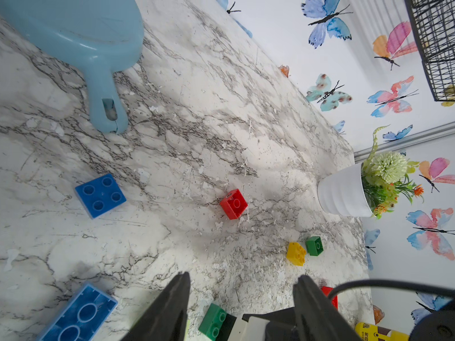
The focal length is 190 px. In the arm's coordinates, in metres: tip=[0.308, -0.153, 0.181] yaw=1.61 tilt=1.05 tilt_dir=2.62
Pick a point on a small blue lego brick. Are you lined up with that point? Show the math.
Small blue lego brick: at (100, 193)
Spot straight below the gripper: (138, 265)
Gap right in the image ~ -0.051 m
Gap up in the image ~ 0.063 m
Image right, in the arm's axes = (cos(yaw), sin(yaw)) = (cos(1.61), sin(1.61)) = (-0.039, 0.999)
Image up, in the arm's axes = (-sin(yaw), cos(yaw)) = (-0.999, -0.039)
Move = gap right * image right + gap up * image up = -0.051 * (-0.039, 0.999) + 0.063 * (-0.999, -0.039) = (-0.061, -0.053) m
Target = tip + move = (0.308, -0.153) + (-0.061, -0.053) = (0.247, -0.206) m
Distance to move = sqrt((-0.061)**2 + (-0.053)**2) = 0.081 m
Lined up (within 0.02 m)? 0.081 >= 0.02, so no
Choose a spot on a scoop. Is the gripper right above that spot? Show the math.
Scoop: at (88, 32)
Spot straight below the gripper: (138, 265)
Gap right in the image ~ -0.095 m
Gap up in the image ~ 0.217 m
Image right, in the arm's axes = (cos(yaw), sin(yaw)) = (cos(1.61), sin(1.61)) = (-0.039, 0.999)
Image up, in the arm's axes = (-sin(yaw), cos(yaw)) = (-0.999, -0.039)
Move = gap right * image right + gap up * image up = -0.095 * (-0.039, 0.999) + 0.217 * (-0.999, -0.039) = (-0.213, -0.103) m
Target = tip + move = (0.308, -0.153) + (-0.213, -0.103) = (0.095, -0.256) m
Distance to move = sqrt((-0.213)**2 + (-0.103)**2) = 0.237 m
Lined up (within 0.02 m)? 0.237 >= 0.02, so no
